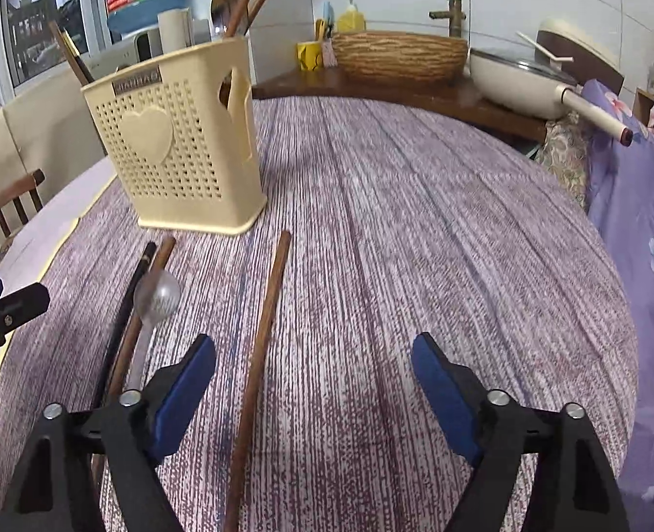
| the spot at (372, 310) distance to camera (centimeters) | 19 |
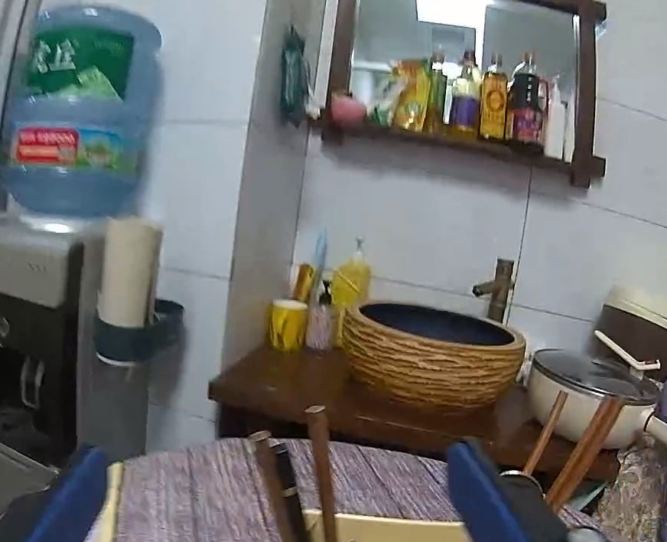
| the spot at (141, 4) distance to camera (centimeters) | 85 |
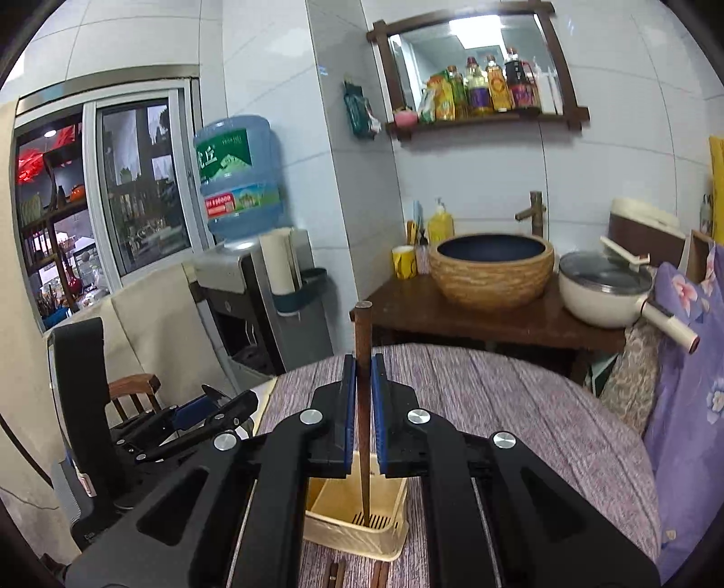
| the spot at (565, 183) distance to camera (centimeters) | 73 |
